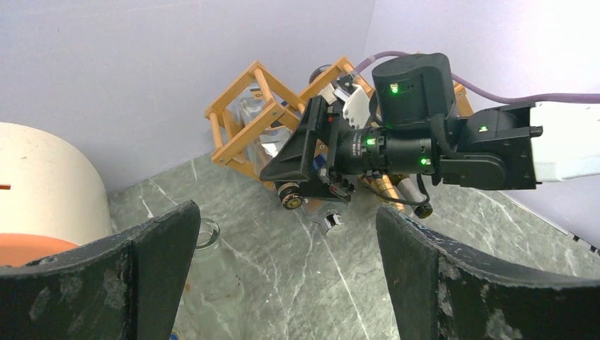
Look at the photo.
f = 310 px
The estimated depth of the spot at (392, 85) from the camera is 0.283 m.
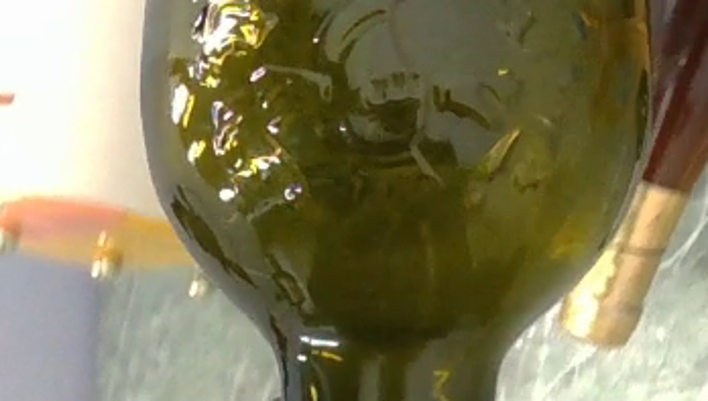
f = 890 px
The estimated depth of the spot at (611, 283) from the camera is 0.310 m.
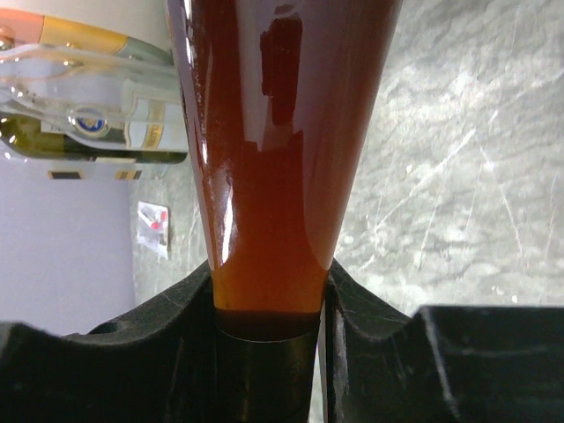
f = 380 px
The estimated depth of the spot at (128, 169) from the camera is 0.582 m.
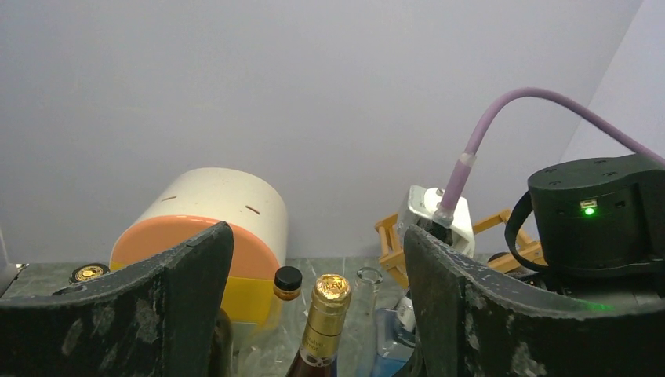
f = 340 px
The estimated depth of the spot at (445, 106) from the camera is 0.694 m.
